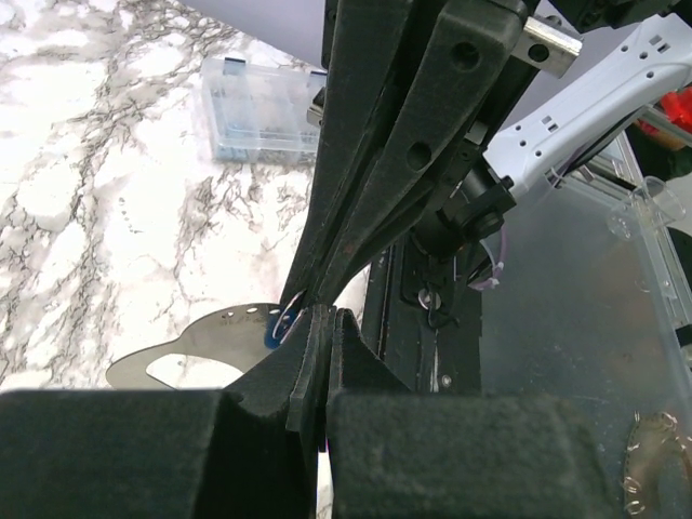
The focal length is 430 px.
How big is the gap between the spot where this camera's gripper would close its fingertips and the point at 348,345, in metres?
0.045

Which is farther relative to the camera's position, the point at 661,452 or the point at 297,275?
the point at 661,452

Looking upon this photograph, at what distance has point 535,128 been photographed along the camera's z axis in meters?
0.415

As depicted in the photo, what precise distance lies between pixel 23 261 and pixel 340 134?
0.355 meters

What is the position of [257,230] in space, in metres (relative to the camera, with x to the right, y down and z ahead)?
(-0.102, -0.038, 0.470)

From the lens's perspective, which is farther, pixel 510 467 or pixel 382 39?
pixel 382 39

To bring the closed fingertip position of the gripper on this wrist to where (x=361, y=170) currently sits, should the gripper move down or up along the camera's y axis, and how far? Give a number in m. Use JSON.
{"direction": "up", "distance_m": 0.051}

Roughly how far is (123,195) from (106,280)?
0.098 meters

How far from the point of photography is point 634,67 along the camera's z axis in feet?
1.234

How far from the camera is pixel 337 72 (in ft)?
0.432

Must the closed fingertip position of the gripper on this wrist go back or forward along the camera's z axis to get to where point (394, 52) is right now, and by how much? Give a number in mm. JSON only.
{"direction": "back", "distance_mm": 27}

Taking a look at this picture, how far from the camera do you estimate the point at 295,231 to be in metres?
0.489

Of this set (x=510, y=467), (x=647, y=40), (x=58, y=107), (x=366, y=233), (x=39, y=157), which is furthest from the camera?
(x=58, y=107)

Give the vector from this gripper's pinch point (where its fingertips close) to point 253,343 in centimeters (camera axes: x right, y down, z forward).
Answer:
(-3.1, 1.2, 1.6)

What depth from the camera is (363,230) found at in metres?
0.151

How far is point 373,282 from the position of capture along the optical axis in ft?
1.634

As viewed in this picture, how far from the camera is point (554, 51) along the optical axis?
0.122 metres

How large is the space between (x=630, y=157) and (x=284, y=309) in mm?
1057

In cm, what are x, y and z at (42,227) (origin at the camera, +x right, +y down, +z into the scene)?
(-27.8, -3.4, 38.0)

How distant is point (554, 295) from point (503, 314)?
11.3cm

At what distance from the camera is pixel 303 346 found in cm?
10.3

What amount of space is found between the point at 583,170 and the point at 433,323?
0.550 metres

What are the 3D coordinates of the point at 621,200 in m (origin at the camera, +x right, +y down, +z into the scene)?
(0.532, -0.126, 0.823)

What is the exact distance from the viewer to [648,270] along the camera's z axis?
74.3 centimetres

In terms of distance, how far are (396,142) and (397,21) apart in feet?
0.114

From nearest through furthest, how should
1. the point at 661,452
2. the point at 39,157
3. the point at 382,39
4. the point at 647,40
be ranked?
the point at 382,39 → the point at 647,40 → the point at 39,157 → the point at 661,452

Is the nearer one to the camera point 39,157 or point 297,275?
point 297,275
